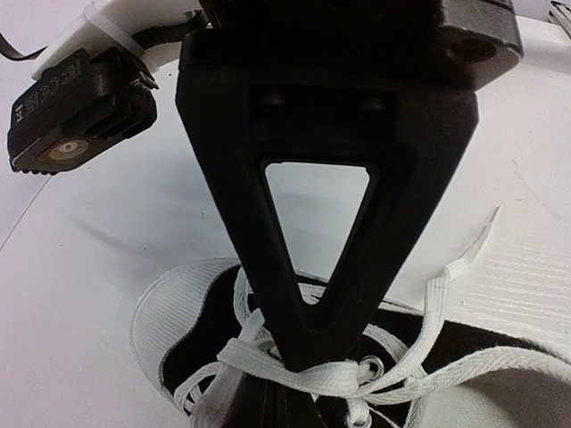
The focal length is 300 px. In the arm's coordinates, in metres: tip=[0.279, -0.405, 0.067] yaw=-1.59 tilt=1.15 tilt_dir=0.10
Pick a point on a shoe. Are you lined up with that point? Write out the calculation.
Shoe: at (439, 374)
Where the gripper would land if lowered straight down: (310, 382)
Gap right in the image ≈ 0.051 m
Gap up in the image ≈ -0.012 m (as if seen from straight overhead; perspective puts the point's pixel above the landing spot)
Image right, in the arm's axes = (cos(yaw), sin(yaw)) = (cos(-1.59), sin(-1.59)) = (-0.019, -1.000)
Image up, in the arm's axes = (-sin(yaw), cos(yaw)) = (1.000, -0.019)
Move = gap right × image right + gap up × image up = 0.051 × (-0.019, -1.000) + (-0.012) × (1.000, -0.019) = (-0.013, -0.051) m
New position = tip + move = (0.279, -0.405) + (-0.013, -0.051) = (0.266, -0.456) m
Distance to move = √((-0.013)² + (-0.051)²) = 0.053 m
Lined up (within 0.02 m)? 0.053 ≥ 0.02, so no
